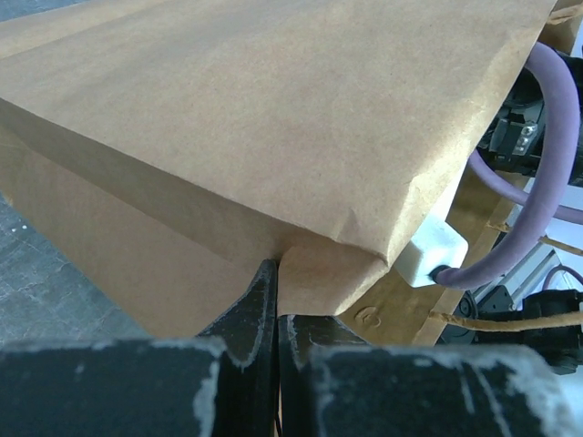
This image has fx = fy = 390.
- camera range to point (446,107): 4.5 in
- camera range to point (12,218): 11.7 in
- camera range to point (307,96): 4.9 in
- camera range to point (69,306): 11.9 in
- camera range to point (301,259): 4.3 in
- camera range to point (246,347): 2.8 in
